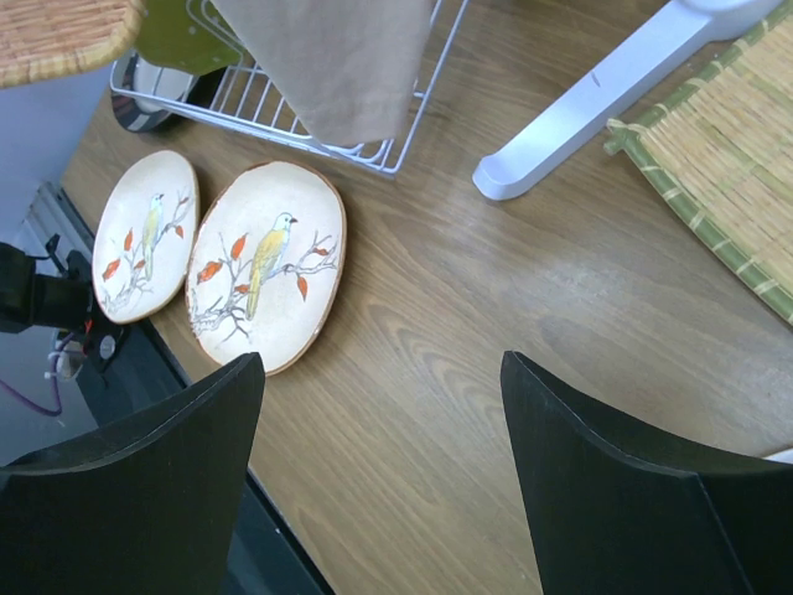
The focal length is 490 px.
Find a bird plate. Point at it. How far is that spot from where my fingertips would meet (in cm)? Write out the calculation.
Where the fingertips would meet: pixel (379, 364), depth ≈ 14.9 cm
Bird plate: pixel (150, 217), depth ≈ 57.0 cm
Ahead = object depth - fingertip depth = 57.0 - 14.9 = 42.1 cm
Right of the fingertips ≈ -28.8 cm
Down from the fingertips ≈ -11.7 cm
Distance = sqrt(ahead^2 + right^2 + down^2) = sqrt(42.1^2 + (-28.8)^2 + (-11.7)^2) = 52.3 cm
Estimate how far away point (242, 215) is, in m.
0.476
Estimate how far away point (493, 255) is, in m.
0.345
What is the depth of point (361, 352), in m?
0.390
